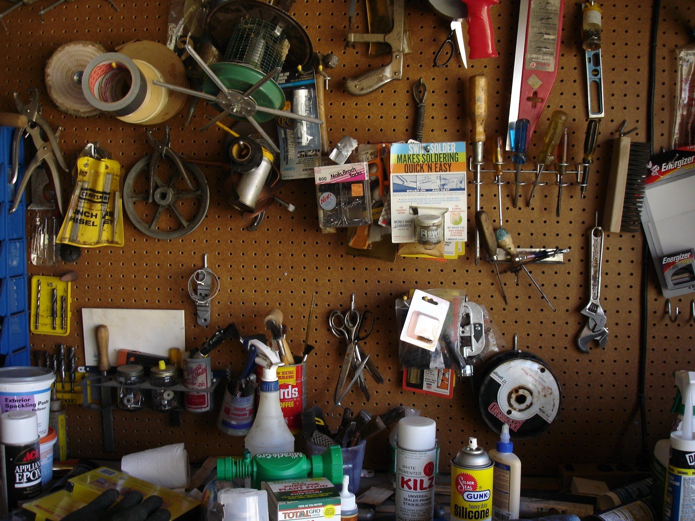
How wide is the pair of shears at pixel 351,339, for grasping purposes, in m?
0.07 m

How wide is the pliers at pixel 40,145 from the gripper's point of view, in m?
0.09 m

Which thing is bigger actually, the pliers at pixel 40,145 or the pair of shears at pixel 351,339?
the pliers

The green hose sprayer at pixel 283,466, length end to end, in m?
0.21 m

